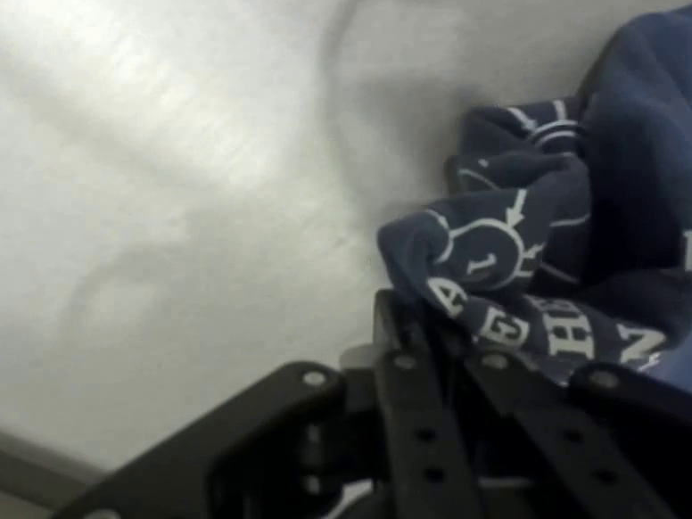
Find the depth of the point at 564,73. around 9.0 in
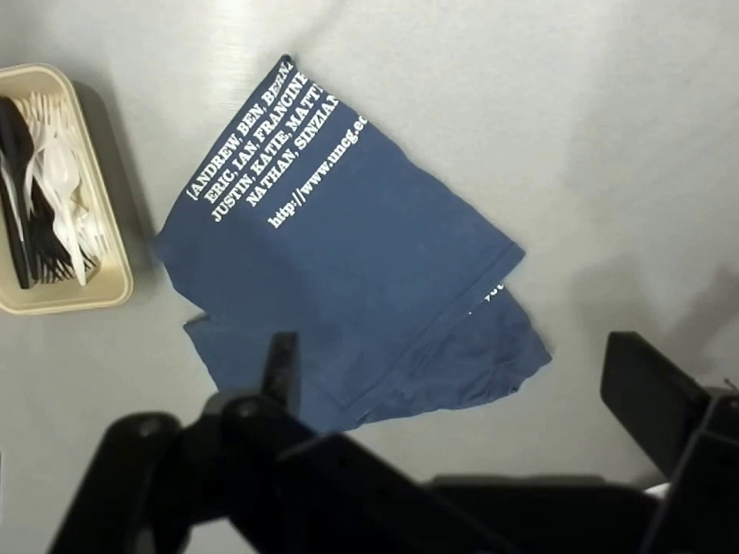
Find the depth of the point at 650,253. around 20.8 in
